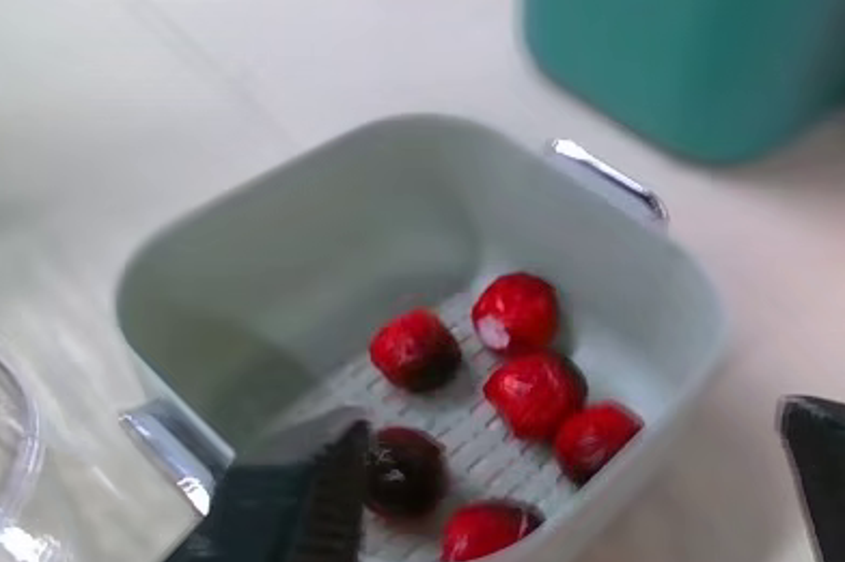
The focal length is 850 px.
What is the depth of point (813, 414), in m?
0.093
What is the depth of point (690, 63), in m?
0.347
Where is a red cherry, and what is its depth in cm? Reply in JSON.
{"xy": [516, 319], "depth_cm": 29.5}
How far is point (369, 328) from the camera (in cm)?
30.2
